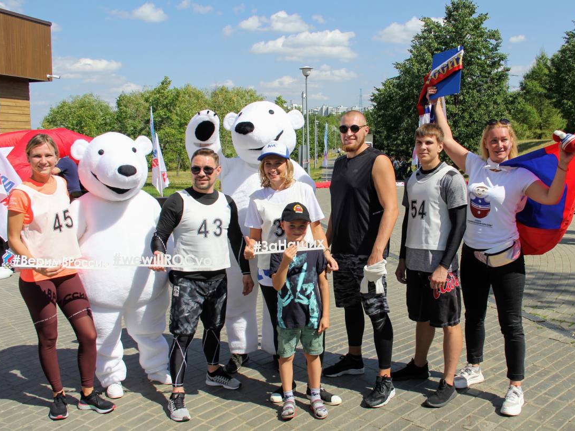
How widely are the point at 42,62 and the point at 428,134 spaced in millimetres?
12301

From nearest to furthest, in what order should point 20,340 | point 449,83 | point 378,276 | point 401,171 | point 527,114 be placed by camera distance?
point 378,276, point 449,83, point 20,340, point 401,171, point 527,114

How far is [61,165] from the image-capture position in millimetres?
7279

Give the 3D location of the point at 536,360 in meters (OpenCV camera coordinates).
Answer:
(2.20, 1.28, 4.36)

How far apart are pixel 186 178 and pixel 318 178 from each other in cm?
961

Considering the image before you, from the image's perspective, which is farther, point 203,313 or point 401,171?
point 401,171

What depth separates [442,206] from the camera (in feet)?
11.3

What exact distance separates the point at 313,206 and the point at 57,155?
6.22 ft

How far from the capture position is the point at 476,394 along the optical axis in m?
3.73

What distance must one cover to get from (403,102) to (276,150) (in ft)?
98.1

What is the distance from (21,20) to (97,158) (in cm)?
1091

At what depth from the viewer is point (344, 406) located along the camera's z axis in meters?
3.58

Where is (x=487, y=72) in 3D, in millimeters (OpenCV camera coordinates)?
(11388, -8142, 28179)

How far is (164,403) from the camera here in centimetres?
370

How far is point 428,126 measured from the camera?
3.55m

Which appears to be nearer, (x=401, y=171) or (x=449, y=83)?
(x=449, y=83)

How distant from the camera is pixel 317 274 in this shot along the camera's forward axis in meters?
3.41

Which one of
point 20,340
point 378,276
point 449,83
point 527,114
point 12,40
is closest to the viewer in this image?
point 378,276

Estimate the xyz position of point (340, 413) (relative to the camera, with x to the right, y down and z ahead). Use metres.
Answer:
(0.37, 1.40, 3.48)

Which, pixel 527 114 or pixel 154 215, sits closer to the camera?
pixel 154 215

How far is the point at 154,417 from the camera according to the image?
3486 millimetres

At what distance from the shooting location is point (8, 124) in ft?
40.5

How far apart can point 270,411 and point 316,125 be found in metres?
47.3
